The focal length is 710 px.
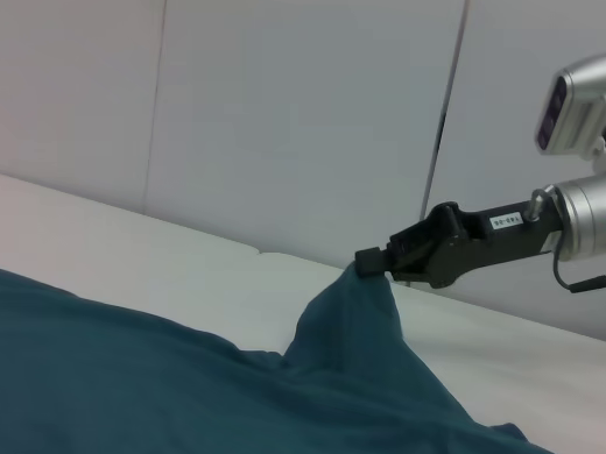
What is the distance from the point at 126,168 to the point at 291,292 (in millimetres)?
380

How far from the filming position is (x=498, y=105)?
2.626 feet

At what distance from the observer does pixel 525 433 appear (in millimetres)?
517

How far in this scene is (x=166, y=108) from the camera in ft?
3.165

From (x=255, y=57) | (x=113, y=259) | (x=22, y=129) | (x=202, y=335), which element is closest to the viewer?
(x=202, y=335)

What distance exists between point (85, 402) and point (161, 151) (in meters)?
0.586

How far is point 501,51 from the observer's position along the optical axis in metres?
0.792

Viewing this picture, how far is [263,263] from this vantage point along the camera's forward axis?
84.8 cm

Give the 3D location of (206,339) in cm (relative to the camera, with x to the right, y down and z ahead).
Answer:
(-7.4, 8.6, 54.2)

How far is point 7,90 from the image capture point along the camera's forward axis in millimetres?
1061

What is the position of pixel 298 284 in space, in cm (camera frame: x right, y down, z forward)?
(-0.5, 6.4, 78.5)

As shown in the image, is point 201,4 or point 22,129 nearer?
point 201,4

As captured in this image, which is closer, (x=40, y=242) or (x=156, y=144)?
(x=40, y=242)

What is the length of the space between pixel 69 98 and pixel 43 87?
4.8 centimetres

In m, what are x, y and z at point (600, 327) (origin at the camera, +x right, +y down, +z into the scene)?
(0.327, 0.111, 0.792)

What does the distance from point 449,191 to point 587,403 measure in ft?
1.019

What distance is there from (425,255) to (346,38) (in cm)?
38.4

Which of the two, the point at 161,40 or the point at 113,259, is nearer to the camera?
the point at 113,259

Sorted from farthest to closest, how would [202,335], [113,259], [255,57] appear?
[255,57], [113,259], [202,335]

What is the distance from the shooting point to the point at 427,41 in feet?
2.691

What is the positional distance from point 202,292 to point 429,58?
0.376m

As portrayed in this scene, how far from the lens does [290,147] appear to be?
0.903 meters

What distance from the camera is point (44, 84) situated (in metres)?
1.035
